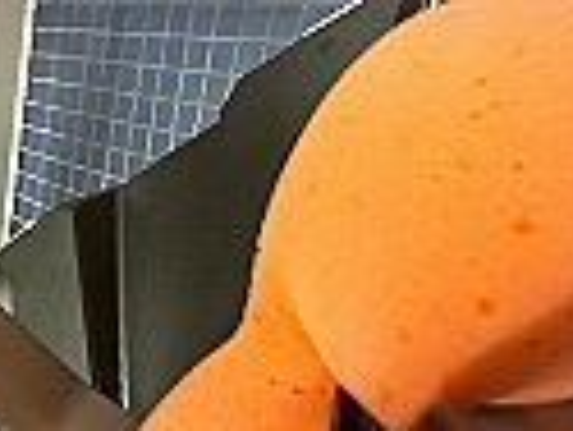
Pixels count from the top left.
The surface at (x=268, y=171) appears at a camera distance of 10 inches.
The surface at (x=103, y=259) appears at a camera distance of 15 inches.
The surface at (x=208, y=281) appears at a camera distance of 13 inches.
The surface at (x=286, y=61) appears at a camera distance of 10 inches.
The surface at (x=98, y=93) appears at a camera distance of 31 inches.
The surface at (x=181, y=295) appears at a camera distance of 13 inches.
